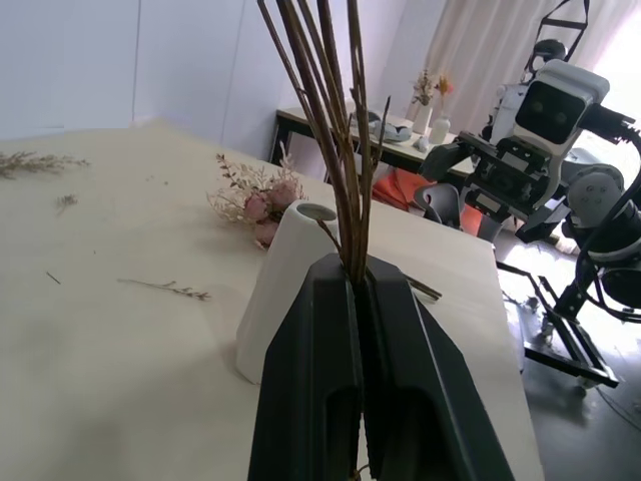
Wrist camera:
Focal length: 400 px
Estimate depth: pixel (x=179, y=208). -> Approximately 51 centimeters
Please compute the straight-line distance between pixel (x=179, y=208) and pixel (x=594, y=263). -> Approximately 48 centimeters
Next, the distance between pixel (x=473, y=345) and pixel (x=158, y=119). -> Approximately 77 centimeters
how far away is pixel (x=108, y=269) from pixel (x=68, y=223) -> Approximately 10 centimeters
